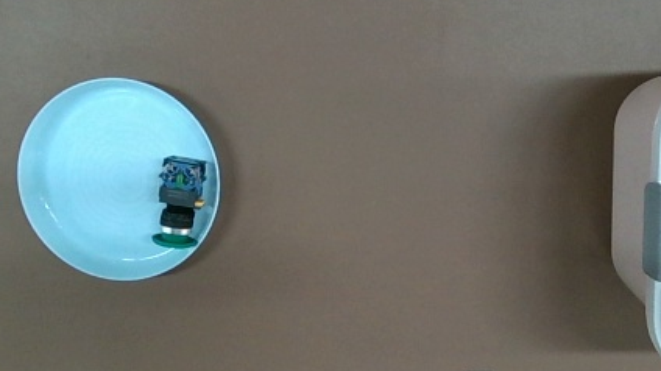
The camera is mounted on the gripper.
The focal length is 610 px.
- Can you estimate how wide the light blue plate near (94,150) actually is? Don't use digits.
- One hundred eighty-three millimetres.
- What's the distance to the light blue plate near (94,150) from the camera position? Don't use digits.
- Five hundred fifty-one millimetres.
